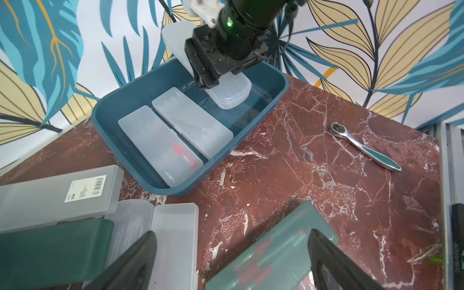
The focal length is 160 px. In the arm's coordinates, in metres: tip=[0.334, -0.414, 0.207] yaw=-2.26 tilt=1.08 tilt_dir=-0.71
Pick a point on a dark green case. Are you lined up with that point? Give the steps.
Dark green case: at (271, 250)
Going straight down, the gripper lands at: (226, 254)
Error right in the image ≈ 0.066 m
Error up in the image ≈ 0.002 m
Image right, in the arm's axes = (cos(yaw), sin(yaw)) = (cos(-2.26), sin(-2.26)) = (-0.636, -0.772)
Image up, in the arm's axes = (-sin(yaw), cos(yaw)) = (0.772, -0.636)
Move = error right · image right + error up · image up = 0.066 · (-0.636, -0.772) + 0.002 · (0.772, -0.636) = (-0.040, -0.052) m
Target = tip + move = (0.334, -0.414) + (-0.040, -0.052) = (0.294, -0.466) m
Length of the move = √((-0.040)² + (-0.052)²) = 0.066 m
Lined up (within 0.02 m)? 0.066 ≥ 0.02, so no
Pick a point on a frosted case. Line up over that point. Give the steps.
Frosted case: at (175, 239)
Going straight down, the gripper lands at: (226, 254)
Error right in the image ≈ -0.076 m
Error up in the image ≈ 0.017 m
Image right, in the arm's axes = (cos(yaw), sin(yaw)) = (cos(-2.26), sin(-2.26)) = (-0.636, -0.772)
Image up, in the arm's axes = (-sin(yaw), cos(yaw)) = (0.772, -0.636)
Move = error right · image right + error up · image up = -0.076 · (-0.636, -0.772) + 0.017 · (0.772, -0.636) = (0.061, 0.048) m
Target = tip + move = (0.334, -0.414) + (0.061, 0.048) = (0.395, -0.366) m
Length of the move = √(0.061² + 0.048²) = 0.078 m
Already lined up (within 0.02 m)? 0.078 ≥ 0.02, so no
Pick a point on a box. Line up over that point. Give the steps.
Box: at (276, 99)
Going straight down, the gripper lands at: (226, 254)
Error right in the image ≈ 0.095 m
Error up in the image ≈ 0.242 m
Image right, in the arm's axes = (cos(yaw), sin(yaw)) = (cos(-2.26), sin(-2.26)) = (-0.636, -0.772)
Image up, in the arm's axes = (-sin(yaw), cos(yaw)) = (0.772, -0.636)
Move = error right · image right + error up · image up = 0.095 · (-0.636, -0.772) + 0.242 · (0.772, -0.636) = (0.126, -0.227) m
Target = tip + move = (0.334, -0.414) + (0.126, -0.227) = (0.460, -0.641) m
Length of the move = √(0.126² + (-0.227)²) = 0.260 m
Already lined up (within 0.02 m)? 0.260 ≥ 0.02, so no
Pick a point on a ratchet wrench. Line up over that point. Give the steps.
Ratchet wrench: at (361, 145)
Going straight down, the gripper lands at: (226, 254)
Error right in the image ≈ 0.292 m
Error up in the image ≈ 0.186 m
Image right, in the arm's axes = (cos(yaw), sin(yaw)) = (cos(-2.26), sin(-2.26)) = (-0.636, -0.772)
Image up, in the arm's axes = (-sin(yaw), cos(yaw)) = (0.772, -0.636)
Move = error right · image right + error up · image up = 0.292 · (-0.636, -0.772) + 0.186 · (0.772, -0.636) = (-0.042, -0.344) m
Target = tip + move = (0.334, -0.414) + (-0.042, -0.344) = (0.292, -0.758) m
Length of the move = √((-0.042)² + (-0.344)²) = 0.347 m
Already lined up (within 0.02 m)? 0.347 ≥ 0.02, so no
